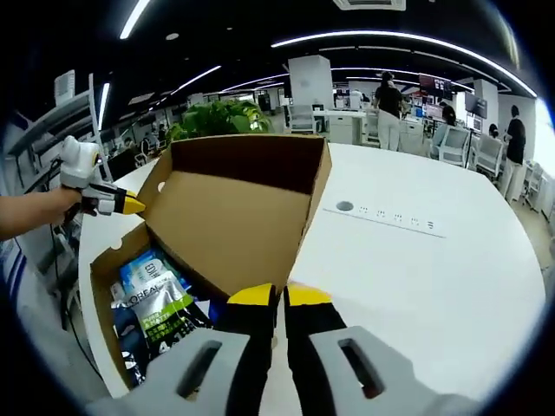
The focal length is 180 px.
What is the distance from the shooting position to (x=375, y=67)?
400.6 cm

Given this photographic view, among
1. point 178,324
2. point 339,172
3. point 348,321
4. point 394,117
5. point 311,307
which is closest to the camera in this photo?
point 311,307

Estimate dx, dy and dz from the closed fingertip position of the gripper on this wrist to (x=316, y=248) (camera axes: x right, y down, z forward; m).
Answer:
(0.056, 0.020, 0.179)

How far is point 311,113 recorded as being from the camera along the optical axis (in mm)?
2915

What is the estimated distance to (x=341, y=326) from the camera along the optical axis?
0.201 ft

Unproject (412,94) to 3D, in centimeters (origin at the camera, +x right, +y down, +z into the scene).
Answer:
(437.7, -359.5, 392.6)

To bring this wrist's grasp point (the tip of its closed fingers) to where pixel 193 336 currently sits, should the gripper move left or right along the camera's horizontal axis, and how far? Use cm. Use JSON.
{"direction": "left", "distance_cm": 4.5}

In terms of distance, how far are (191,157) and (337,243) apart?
0.296m

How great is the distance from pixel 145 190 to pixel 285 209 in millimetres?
278

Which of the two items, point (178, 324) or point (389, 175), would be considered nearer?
point (178, 324)

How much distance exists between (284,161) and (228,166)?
0.088 m

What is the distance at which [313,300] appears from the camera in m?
0.085

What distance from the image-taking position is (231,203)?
20.2 cm

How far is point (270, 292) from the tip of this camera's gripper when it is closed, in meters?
0.033

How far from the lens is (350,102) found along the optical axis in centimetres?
430.2

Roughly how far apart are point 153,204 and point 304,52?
5772mm

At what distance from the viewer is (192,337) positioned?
52 millimetres

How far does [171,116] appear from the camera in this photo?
5.101 m

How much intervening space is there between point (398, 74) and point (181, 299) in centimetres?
693.4

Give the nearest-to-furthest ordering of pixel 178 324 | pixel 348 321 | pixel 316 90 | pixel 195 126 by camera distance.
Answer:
pixel 178 324
pixel 348 321
pixel 195 126
pixel 316 90

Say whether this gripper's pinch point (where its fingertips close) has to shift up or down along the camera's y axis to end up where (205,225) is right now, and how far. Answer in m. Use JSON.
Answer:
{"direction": "up", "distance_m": 0.030}

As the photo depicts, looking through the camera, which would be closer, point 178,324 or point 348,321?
point 178,324

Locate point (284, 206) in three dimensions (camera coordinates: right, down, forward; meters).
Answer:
(0.005, 0.002, 0.170)

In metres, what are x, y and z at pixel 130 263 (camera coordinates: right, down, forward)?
(-0.277, 0.111, 0.247)

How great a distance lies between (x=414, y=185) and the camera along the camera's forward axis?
0.447m

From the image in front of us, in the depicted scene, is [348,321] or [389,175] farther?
[389,175]

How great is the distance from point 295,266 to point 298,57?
19.728 ft
